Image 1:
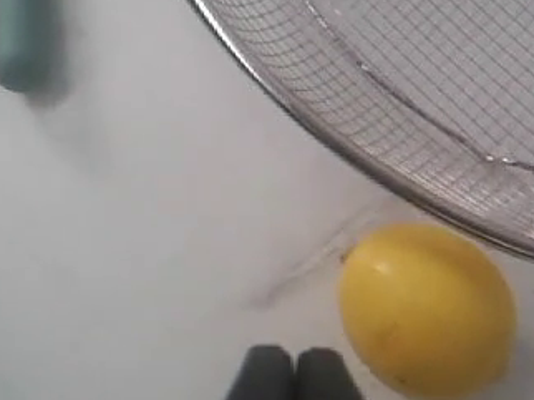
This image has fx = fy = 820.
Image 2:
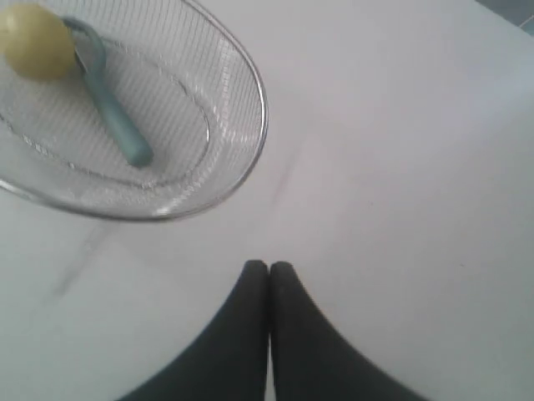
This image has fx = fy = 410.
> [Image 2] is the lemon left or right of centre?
left
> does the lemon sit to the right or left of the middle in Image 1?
right
